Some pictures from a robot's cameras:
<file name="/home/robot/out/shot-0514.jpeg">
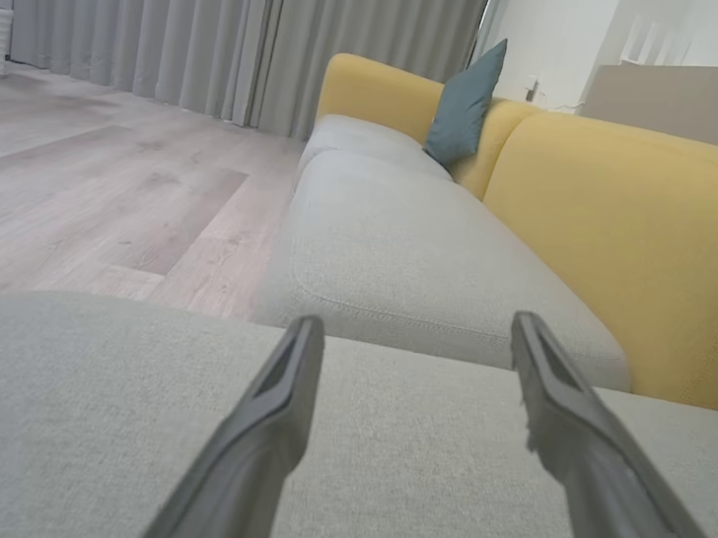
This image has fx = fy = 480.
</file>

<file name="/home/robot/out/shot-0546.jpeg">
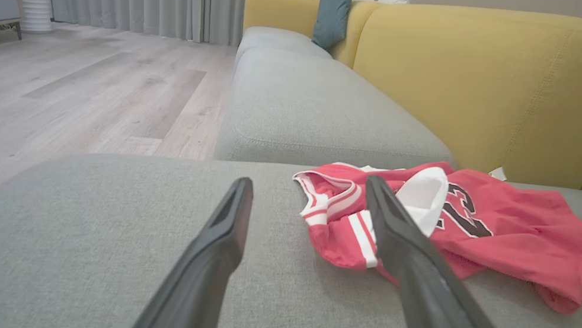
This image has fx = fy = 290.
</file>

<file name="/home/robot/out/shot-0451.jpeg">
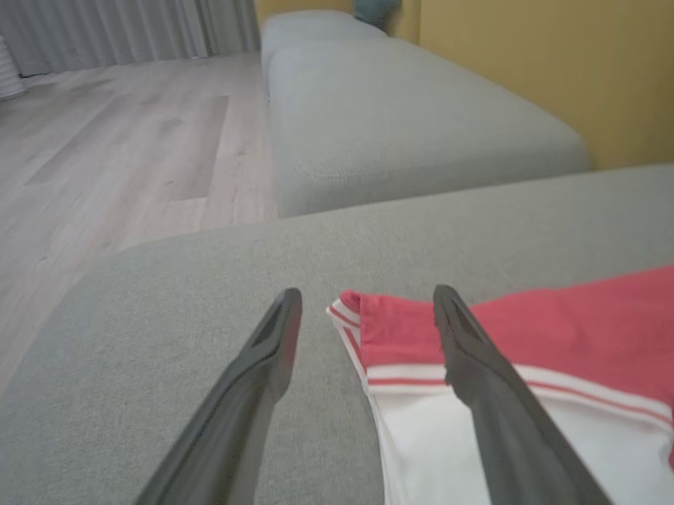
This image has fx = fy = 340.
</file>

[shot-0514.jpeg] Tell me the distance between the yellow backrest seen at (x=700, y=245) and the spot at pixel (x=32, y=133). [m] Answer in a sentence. Measured in 3D, the distance from the yellow backrest seen at (x=700, y=245) to the spot at pixel (x=32, y=133) is 2.34 metres.
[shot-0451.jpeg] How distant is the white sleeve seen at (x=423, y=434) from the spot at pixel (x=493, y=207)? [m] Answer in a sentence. The distance of the spot at pixel (x=493, y=207) from the white sleeve seen at (x=423, y=434) is about 0.27 metres.
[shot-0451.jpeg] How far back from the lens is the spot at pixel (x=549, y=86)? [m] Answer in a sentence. From the lens, the spot at pixel (x=549, y=86) is about 0.72 metres away.
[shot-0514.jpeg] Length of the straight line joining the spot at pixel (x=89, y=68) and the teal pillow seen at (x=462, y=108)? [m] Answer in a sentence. The straight-line distance between the spot at pixel (x=89, y=68) and the teal pillow seen at (x=462, y=108) is 2.83 metres.
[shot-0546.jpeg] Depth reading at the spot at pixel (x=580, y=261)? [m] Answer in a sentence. The depth of the spot at pixel (x=580, y=261) is 0.26 metres.
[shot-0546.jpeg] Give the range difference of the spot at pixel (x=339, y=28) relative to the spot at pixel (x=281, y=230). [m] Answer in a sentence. Behind the spot at pixel (x=281, y=230), at a greater camera distance, sits the spot at pixel (x=339, y=28), by 1.38 metres.
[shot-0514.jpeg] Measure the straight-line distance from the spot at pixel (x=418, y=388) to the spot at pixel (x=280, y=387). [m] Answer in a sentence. From the spot at pixel (x=418, y=388) to the spot at pixel (x=280, y=387) it is 0.33 metres.
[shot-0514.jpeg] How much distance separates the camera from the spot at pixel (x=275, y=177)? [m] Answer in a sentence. The spot at pixel (x=275, y=177) appears at a camera distance of 2.45 metres.
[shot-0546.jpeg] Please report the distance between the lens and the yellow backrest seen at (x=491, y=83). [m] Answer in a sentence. From the lens, the yellow backrest seen at (x=491, y=83) is about 0.64 metres away.
